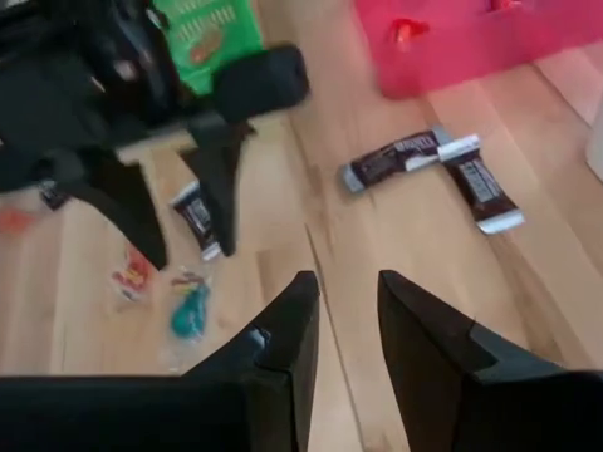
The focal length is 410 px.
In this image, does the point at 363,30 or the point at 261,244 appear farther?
the point at 363,30

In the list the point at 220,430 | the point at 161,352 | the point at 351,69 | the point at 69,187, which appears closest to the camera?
the point at 220,430

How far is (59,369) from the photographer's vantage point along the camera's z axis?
0.318 meters

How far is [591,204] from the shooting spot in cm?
27.0

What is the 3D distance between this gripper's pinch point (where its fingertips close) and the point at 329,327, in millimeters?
178

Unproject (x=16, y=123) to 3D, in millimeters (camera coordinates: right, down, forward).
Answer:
(-115, -42, 168)

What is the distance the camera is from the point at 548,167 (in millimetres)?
290

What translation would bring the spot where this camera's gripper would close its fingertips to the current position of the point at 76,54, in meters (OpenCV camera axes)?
(-0.100, -0.082, 0.046)

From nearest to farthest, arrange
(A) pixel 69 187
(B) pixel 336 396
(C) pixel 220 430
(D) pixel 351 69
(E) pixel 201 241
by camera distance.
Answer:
(C) pixel 220 430
(A) pixel 69 187
(B) pixel 336 396
(E) pixel 201 241
(D) pixel 351 69

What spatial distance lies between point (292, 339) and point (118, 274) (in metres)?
0.298

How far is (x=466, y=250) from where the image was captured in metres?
0.279

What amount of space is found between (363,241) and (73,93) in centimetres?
20.5

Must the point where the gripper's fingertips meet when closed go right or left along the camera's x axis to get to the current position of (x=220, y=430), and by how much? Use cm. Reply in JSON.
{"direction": "left", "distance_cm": 2.2}

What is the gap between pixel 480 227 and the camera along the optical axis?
280mm

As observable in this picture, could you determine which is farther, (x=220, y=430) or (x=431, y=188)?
(x=431, y=188)

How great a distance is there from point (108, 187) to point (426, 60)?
248mm

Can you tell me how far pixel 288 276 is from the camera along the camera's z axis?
1.000 feet

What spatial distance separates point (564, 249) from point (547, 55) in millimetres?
178

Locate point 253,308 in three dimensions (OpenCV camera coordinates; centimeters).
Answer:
(-3.5, 6.0, 30.0)

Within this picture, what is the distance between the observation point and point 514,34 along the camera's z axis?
1.006 feet

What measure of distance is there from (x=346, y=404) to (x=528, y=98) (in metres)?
0.274

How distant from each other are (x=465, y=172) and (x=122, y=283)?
0.907 feet

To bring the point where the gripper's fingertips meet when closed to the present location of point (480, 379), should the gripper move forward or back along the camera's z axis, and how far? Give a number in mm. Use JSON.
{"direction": "back", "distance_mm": 53}

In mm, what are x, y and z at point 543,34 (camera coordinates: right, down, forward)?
(191, -151, 311)

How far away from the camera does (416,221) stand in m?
0.298

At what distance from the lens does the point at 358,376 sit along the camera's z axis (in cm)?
26.0

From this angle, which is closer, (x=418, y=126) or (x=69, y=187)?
(x=69, y=187)
